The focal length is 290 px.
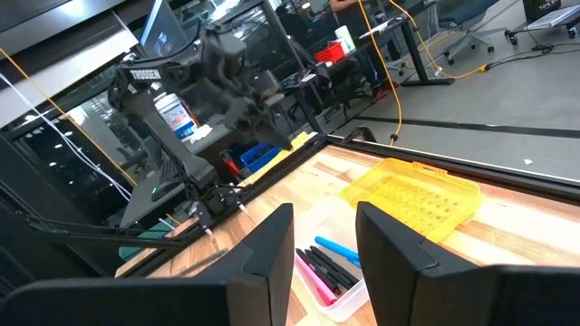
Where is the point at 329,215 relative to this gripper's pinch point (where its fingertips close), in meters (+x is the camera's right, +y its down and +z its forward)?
(0.052, 0.079, 0.436)

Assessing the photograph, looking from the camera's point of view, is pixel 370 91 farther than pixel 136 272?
Yes

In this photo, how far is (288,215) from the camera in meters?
0.090

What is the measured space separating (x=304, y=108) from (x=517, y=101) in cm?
175.9

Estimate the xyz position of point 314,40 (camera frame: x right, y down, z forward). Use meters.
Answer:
(0.223, -1.509, 3.608)

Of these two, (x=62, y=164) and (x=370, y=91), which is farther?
(x=370, y=91)

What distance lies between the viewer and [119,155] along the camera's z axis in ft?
10.612

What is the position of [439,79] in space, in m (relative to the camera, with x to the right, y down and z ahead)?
(1.535, -0.893, 3.125)

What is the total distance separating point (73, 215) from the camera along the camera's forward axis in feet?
8.597

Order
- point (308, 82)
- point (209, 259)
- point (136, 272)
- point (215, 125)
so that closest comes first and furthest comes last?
point (209, 259)
point (136, 272)
point (215, 125)
point (308, 82)

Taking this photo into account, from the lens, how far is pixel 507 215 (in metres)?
0.367

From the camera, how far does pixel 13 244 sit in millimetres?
2159

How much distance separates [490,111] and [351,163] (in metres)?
2.060

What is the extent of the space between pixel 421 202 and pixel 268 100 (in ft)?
1.002

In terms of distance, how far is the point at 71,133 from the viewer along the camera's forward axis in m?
2.997

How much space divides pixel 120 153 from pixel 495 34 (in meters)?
4.586

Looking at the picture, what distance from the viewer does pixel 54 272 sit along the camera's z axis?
229.1cm

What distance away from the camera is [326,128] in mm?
3706

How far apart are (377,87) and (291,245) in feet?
12.943

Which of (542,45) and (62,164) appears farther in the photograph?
(62,164)

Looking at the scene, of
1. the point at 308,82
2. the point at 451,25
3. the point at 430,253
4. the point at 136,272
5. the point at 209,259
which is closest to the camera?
the point at 430,253

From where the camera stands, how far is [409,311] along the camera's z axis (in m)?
0.063

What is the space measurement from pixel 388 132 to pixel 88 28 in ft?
10.100

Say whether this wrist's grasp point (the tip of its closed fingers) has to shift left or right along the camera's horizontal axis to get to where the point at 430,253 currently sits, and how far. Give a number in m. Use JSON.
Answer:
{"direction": "right", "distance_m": 0.020}

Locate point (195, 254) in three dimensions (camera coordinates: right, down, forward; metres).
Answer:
(-0.242, 0.221, 0.702)

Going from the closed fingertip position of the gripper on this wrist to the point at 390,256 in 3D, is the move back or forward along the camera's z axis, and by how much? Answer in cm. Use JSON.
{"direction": "back", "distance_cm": 3.8}

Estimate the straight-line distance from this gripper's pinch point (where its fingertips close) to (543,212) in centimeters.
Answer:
37.4
